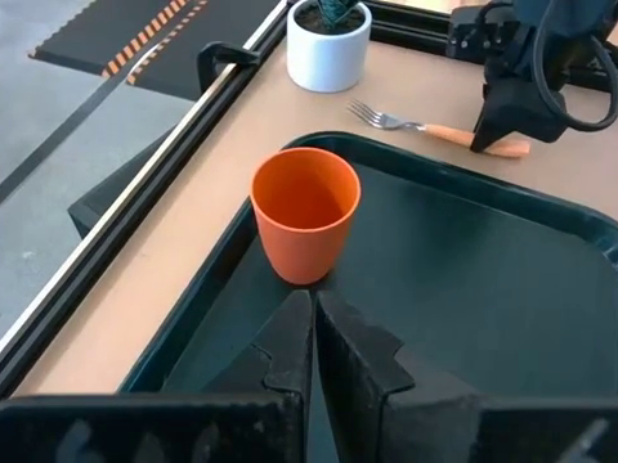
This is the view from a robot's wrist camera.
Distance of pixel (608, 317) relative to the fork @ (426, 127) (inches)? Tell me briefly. Somewhere around 10 inches.
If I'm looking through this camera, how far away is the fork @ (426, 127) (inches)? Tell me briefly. About 19 inches.
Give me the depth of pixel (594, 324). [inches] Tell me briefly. Roughly 15 inches from the viewpoint.
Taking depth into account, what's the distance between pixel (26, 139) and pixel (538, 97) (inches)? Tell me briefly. Estimated: 81 inches.
